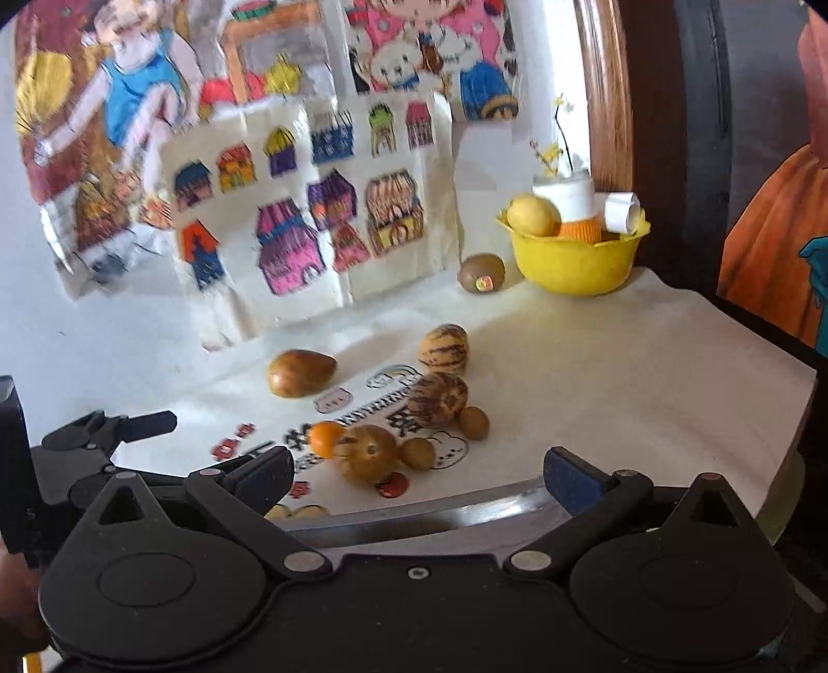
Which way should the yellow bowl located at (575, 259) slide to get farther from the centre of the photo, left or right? right
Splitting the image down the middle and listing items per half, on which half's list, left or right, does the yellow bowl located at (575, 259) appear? right
